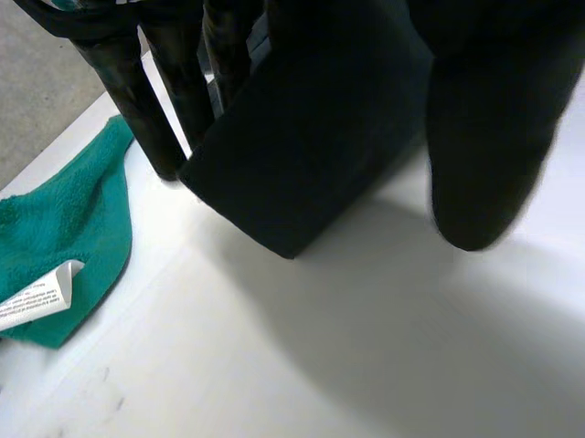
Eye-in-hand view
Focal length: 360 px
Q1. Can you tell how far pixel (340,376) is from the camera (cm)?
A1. around 13 cm

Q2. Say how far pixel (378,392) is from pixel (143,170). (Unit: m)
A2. around 0.27 m

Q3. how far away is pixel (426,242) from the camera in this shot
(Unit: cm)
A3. around 15 cm

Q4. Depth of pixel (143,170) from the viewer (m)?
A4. around 0.31 m

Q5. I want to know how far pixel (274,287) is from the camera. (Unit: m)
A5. around 0.17 m

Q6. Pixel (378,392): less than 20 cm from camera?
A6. yes

